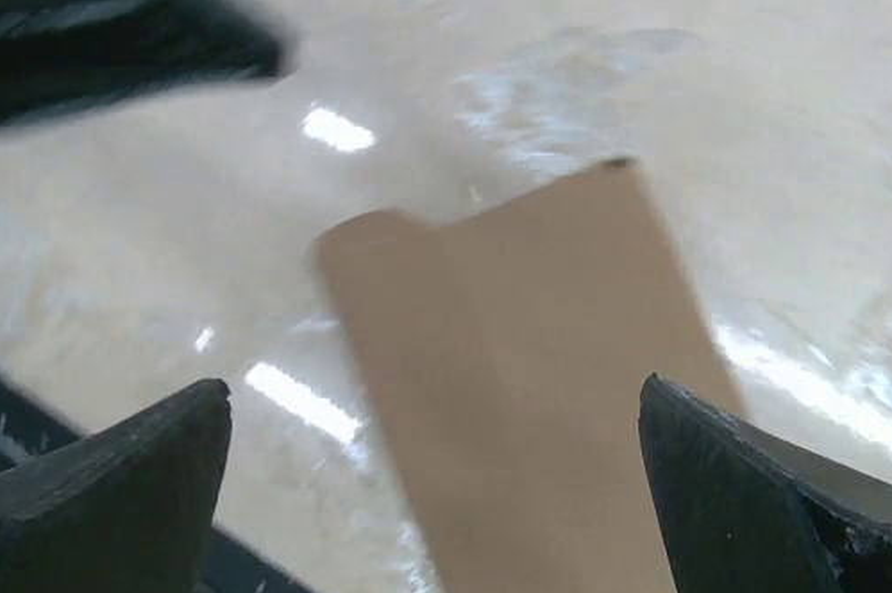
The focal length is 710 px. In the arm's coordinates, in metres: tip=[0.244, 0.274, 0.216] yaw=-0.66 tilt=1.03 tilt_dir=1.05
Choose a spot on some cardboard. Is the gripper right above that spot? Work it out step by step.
Cardboard: pixel (510, 329)
Spot straight below the gripper: (506, 399)
Gap right in the image ≈ 0.001 m
Gap up in the image ≈ 0.028 m
Image right, in the arm's axes = (cos(yaw), sin(yaw)) = (cos(-0.66), sin(-0.66)) = (0.790, -0.613)
Image up, in the arm's axes = (-sin(yaw), cos(yaw)) = (0.613, 0.790)
Move = gap right × image right + gap up × image up = 0.001 × (0.790, -0.613) + 0.028 × (0.613, 0.790) = (0.018, 0.022) m
Goal = tip + move = (0.244, 0.274) + (0.018, 0.022) = (0.262, 0.296) m
Distance to move = √(0.018² + 0.022²) = 0.028 m
Lined up (within 0.02 m)? 0.028 ≥ 0.02, so no
